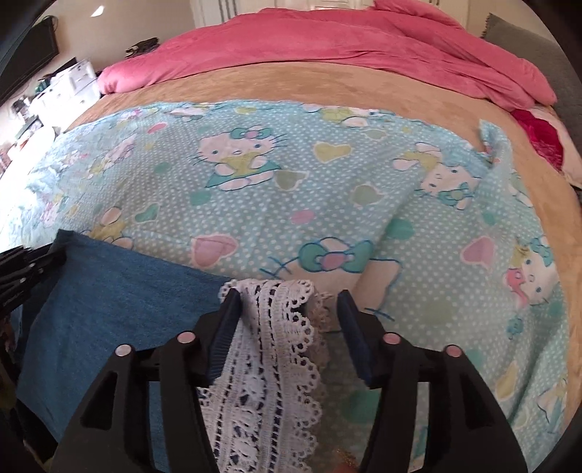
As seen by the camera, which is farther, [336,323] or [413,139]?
[413,139]

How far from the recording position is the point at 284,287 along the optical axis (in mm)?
103

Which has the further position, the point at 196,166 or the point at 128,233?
the point at 196,166

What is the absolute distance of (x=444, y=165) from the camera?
0.617ft

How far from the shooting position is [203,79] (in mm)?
400

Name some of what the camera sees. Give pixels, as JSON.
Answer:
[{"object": "lace hem", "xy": [271, 309]}]

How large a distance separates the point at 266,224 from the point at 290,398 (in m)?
0.120

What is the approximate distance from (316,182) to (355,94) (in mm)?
237

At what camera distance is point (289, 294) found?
100 millimetres

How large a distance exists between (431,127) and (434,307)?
0.794 feet

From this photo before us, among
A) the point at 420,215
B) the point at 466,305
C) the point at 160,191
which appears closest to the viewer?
the point at 466,305

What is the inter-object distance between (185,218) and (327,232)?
4.68 inches

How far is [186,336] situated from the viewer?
72 mm

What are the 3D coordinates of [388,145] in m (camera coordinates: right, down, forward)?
(0.106, -0.099, 0.205)

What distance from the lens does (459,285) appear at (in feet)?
0.388

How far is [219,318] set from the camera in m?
0.085

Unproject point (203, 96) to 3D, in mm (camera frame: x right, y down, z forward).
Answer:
(-156, -262, 326)

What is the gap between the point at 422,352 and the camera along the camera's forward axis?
6.6cm
